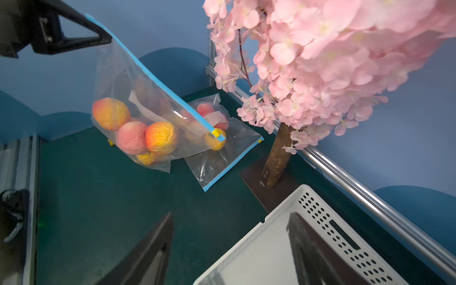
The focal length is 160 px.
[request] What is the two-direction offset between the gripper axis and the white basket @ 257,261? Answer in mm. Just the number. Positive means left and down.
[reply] -67, 328
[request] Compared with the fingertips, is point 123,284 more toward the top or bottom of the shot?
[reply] bottom
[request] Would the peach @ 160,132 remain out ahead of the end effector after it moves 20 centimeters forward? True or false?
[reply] true
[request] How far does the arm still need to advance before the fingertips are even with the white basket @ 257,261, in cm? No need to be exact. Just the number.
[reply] 15
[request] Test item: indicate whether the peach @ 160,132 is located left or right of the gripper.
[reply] left
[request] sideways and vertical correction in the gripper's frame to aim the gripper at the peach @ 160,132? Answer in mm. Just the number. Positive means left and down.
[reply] 161, 75
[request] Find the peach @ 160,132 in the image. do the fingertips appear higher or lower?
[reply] lower
